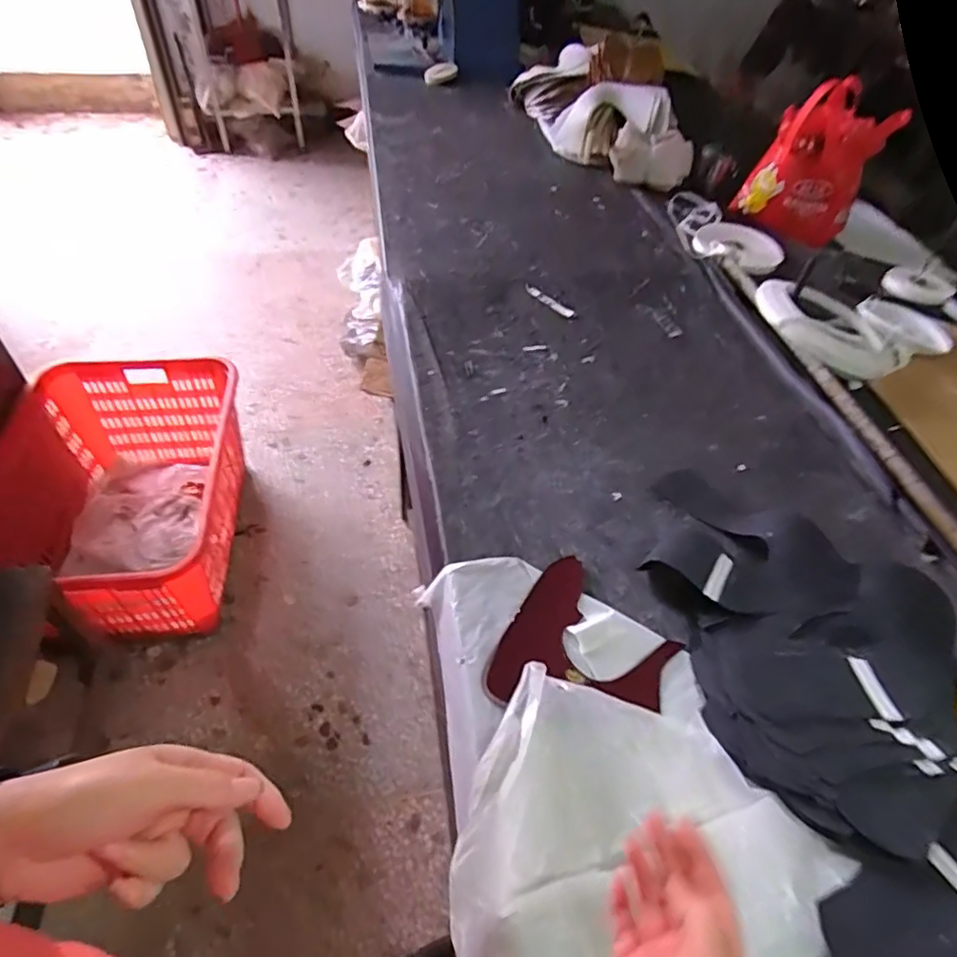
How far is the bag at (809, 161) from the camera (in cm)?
115.9
